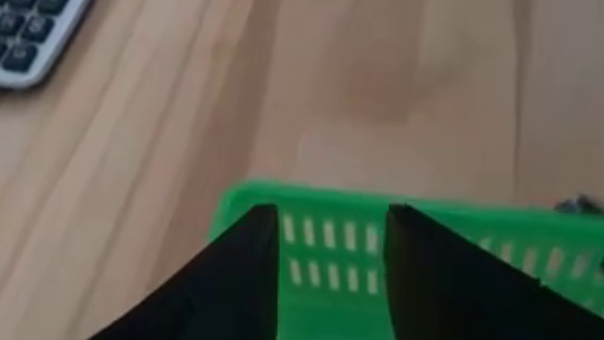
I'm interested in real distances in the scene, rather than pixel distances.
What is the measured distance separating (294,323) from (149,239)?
72 millimetres

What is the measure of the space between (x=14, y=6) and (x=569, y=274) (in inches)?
11.96

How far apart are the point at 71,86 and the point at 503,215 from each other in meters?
0.229

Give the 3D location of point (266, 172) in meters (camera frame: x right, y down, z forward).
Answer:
(-0.016, 0.001, 0.274)

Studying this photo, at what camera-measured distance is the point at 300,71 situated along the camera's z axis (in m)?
0.308

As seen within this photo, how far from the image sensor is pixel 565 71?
288 mm

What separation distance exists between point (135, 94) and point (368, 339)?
0.167 m

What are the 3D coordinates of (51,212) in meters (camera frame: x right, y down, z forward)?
(-0.110, 0.018, 0.276)

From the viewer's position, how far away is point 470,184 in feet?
0.850

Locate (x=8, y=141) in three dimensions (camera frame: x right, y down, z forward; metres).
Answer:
(-0.143, -0.014, 0.304)

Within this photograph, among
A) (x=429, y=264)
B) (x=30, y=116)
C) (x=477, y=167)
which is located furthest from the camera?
(x=30, y=116)

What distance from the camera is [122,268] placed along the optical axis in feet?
0.839

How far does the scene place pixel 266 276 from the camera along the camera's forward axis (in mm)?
83

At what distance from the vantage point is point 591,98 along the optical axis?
27.8cm

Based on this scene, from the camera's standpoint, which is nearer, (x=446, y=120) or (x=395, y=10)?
(x=446, y=120)

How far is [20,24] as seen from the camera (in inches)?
13.04

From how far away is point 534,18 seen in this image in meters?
0.310

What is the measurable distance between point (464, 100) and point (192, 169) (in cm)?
12.5

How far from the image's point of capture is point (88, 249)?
0.262 metres

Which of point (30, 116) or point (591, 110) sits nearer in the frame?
point (591, 110)

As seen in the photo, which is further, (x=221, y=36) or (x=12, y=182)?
(x=221, y=36)

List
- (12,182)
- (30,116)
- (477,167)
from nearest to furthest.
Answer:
(477,167) < (12,182) < (30,116)

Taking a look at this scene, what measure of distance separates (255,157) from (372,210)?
0.316 ft
